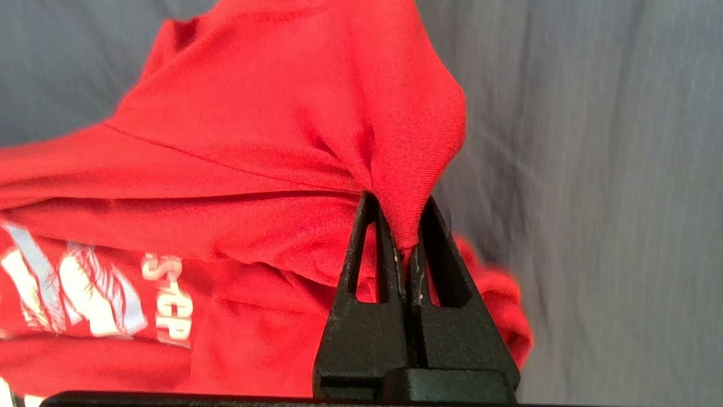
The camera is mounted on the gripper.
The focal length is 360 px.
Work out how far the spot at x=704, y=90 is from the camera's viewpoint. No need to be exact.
17 centimetres.
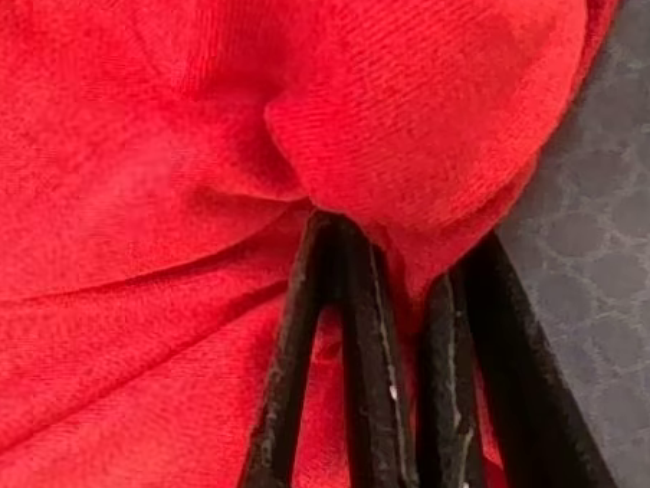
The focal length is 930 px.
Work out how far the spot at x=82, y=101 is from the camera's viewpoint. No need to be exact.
12 centimetres.
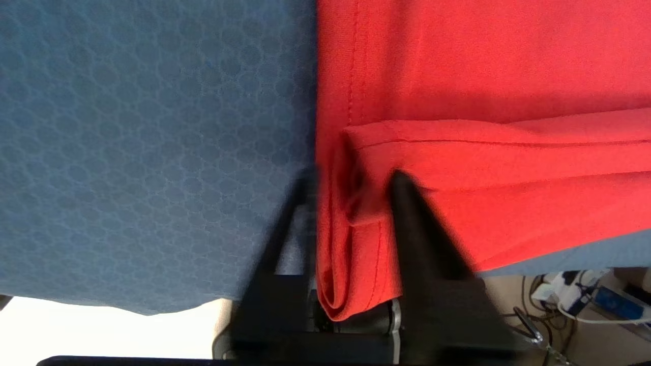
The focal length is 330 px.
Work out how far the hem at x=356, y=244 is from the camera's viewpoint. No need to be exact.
14 centimetres.
